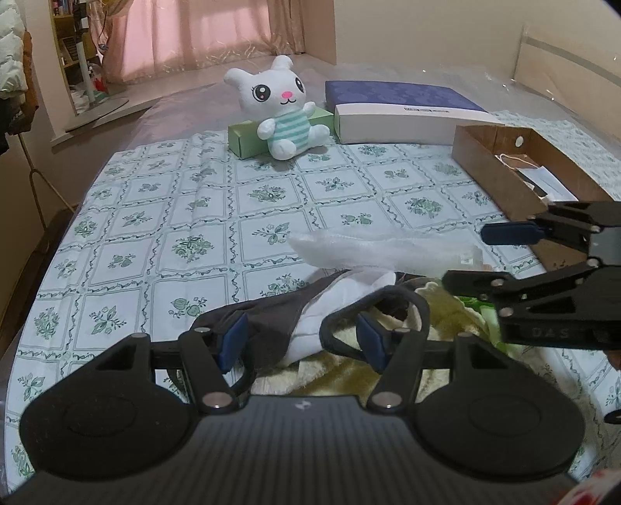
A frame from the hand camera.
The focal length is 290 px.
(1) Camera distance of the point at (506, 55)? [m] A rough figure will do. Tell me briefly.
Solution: The point at (506, 55) sits 1.14 metres from the camera.
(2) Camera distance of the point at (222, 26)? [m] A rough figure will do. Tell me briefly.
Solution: The point at (222, 26) sits 1.44 metres from the camera.
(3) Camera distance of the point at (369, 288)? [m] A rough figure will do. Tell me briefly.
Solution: The point at (369, 288) sits 0.20 metres from the camera.
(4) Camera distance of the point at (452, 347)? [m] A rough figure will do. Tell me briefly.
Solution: The point at (452, 347) sits 0.08 metres from the camera.
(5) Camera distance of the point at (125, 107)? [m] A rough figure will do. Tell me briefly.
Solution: The point at (125, 107) sits 1.07 metres from the camera.
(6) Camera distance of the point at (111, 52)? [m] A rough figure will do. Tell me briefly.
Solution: The point at (111, 52) sits 1.31 metres from the camera.
